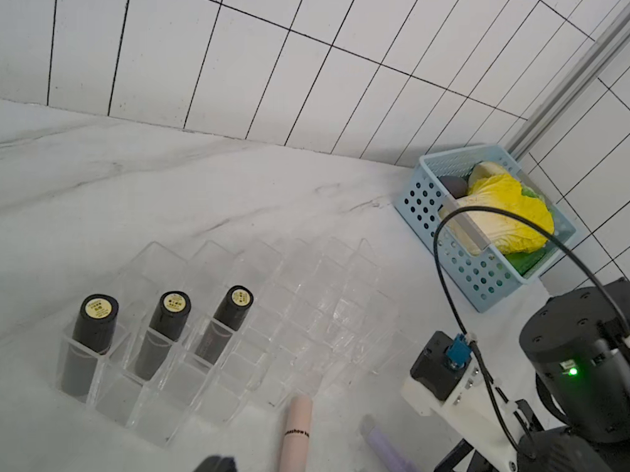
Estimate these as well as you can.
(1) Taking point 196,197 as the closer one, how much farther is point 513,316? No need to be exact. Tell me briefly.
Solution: The gap is 13 cm.
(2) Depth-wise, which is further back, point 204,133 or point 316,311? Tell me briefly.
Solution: Point 204,133.
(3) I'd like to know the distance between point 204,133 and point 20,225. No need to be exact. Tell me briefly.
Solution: I'd say 21 cm.
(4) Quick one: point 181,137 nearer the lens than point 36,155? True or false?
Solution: False.
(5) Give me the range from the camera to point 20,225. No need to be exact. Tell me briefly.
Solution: Point 20,225 sits about 35 cm away.
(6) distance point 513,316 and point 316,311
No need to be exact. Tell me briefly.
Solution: Around 32 cm, point to point.
